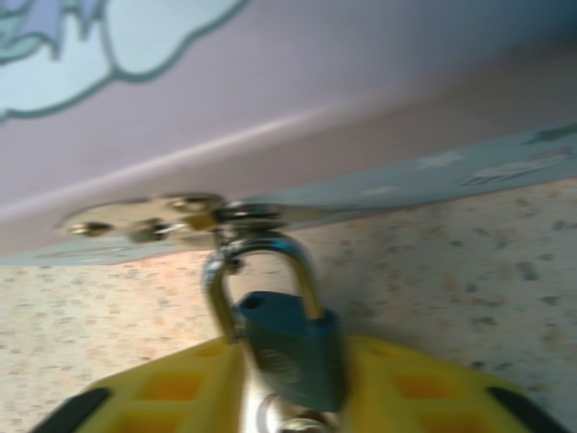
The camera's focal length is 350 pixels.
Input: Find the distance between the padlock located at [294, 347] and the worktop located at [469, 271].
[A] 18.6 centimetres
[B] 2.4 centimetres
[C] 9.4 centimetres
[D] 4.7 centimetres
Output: D
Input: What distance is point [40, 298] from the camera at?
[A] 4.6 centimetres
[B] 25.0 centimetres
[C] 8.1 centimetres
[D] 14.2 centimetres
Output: D
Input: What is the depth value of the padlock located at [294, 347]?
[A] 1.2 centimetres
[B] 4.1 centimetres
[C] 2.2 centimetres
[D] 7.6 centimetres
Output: D
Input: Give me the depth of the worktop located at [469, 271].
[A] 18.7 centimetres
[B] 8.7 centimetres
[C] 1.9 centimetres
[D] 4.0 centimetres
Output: B
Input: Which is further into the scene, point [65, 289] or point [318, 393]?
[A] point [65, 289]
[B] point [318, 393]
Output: A
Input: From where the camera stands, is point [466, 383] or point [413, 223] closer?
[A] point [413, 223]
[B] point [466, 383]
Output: B
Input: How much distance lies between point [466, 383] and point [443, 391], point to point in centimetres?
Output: 0.5 centimetres
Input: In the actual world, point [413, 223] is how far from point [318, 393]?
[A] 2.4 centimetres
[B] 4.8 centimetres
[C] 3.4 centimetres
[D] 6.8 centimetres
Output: B
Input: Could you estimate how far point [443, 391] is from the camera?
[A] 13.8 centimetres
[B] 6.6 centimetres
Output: B
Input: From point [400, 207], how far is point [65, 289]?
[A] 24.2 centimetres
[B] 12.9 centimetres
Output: B
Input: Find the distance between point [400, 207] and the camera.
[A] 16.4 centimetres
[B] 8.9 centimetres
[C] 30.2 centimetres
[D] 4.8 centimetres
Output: B
